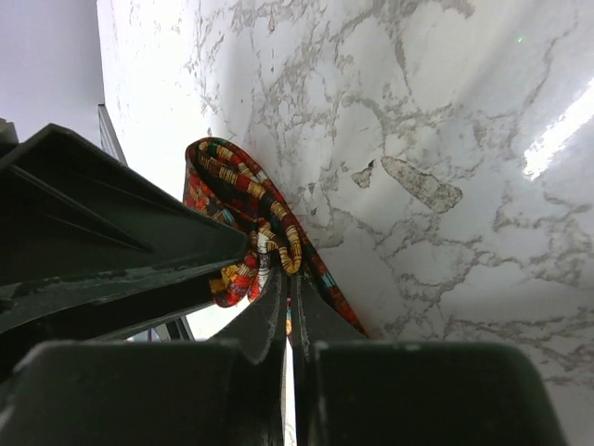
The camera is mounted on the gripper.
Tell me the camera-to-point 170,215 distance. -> approximately 5.5 inches
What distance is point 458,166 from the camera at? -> approximately 3.4 inches
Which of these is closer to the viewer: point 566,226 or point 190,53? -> point 566,226
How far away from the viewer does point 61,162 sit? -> approximately 5.2 inches
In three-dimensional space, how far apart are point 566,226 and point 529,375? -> approximately 2.0 inches
